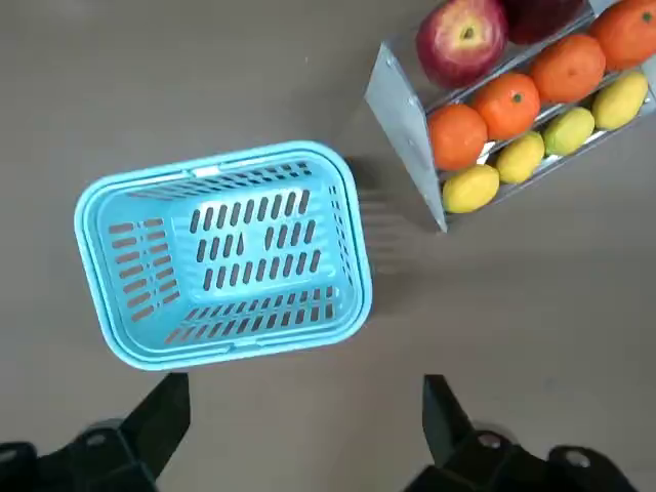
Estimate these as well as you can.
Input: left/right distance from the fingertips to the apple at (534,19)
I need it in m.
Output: Right by 0.186 metres.
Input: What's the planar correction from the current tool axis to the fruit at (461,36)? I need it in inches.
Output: Right by 4.7 inches, up by 8.3 inches.
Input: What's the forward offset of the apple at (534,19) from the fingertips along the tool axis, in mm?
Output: About 227 millimetres.
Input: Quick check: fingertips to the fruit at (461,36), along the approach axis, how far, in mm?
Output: About 214 millimetres.
